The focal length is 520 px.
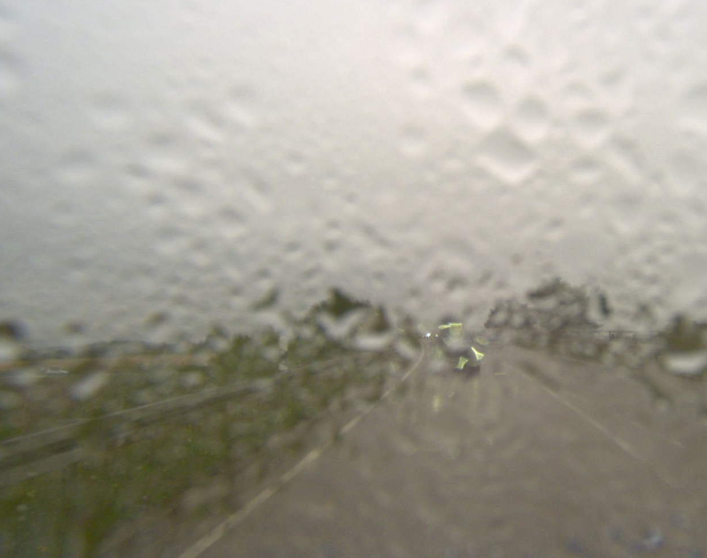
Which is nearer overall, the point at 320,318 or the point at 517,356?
the point at 517,356

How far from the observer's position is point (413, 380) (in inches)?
620

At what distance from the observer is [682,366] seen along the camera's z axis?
50.7 ft

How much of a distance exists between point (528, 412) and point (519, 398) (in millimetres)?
1738

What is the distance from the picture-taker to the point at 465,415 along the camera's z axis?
30.3 feet

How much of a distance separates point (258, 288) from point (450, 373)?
34.3 feet

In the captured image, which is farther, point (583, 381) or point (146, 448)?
point (583, 381)

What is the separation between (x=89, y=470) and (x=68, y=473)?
0.23 m

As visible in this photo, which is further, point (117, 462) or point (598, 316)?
point (598, 316)

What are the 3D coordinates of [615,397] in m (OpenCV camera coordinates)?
(5.75, 2.56, 10.29)

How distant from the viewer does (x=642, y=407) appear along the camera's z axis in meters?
9.01

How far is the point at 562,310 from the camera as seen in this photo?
4660 centimetres

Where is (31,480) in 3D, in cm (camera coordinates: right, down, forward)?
(-215, 142, 409)

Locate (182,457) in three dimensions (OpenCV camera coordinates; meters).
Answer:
(-1.66, 1.83, 5.67)

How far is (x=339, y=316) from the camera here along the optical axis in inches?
1444

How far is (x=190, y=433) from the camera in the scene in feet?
19.4

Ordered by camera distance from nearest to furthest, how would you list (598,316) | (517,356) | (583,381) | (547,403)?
(547,403)
(583,381)
(517,356)
(598,316)

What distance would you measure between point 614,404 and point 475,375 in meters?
7.06

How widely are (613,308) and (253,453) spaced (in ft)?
150

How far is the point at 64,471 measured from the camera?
4.33 meters

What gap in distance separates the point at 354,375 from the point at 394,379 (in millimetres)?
2272

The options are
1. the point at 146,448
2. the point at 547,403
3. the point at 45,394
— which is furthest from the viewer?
the point at 45,394

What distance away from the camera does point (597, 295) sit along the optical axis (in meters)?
43.8
